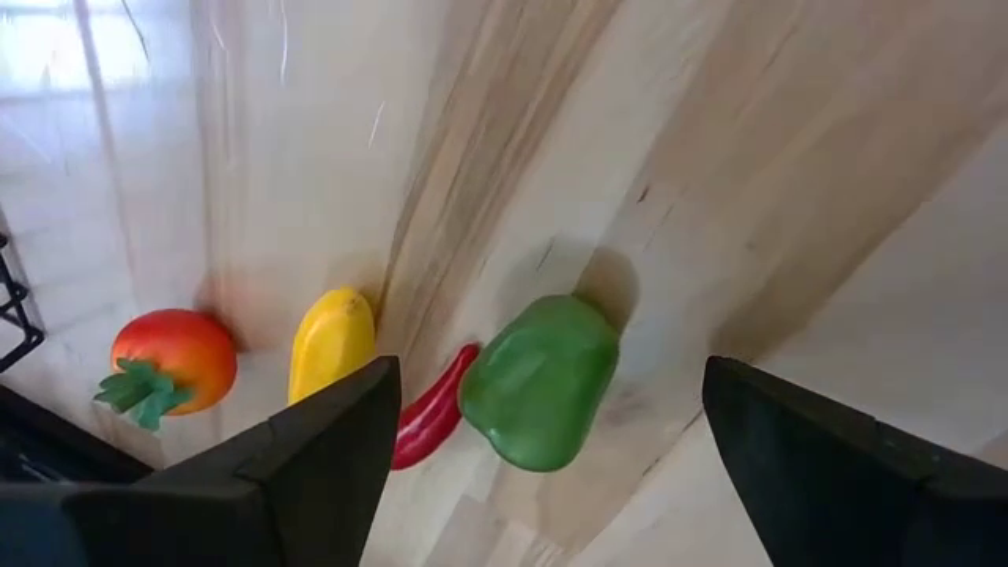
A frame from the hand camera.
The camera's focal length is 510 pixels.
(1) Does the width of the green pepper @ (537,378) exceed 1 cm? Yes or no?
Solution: yes
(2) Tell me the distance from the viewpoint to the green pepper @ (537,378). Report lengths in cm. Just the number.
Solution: 10.3
